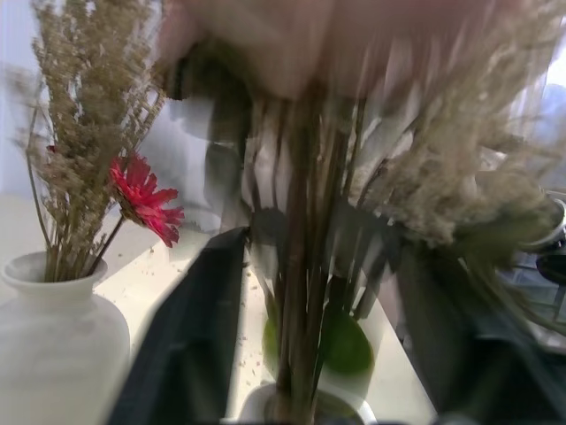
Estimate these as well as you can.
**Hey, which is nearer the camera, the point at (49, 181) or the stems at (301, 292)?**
stems at (301, 292)

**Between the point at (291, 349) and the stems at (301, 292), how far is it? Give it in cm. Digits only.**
1.7

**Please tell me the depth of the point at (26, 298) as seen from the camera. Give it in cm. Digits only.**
16.6

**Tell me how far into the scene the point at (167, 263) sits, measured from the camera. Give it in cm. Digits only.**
52.9

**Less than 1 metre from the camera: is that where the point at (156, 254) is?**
Yes

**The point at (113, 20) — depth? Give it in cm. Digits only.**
16.0

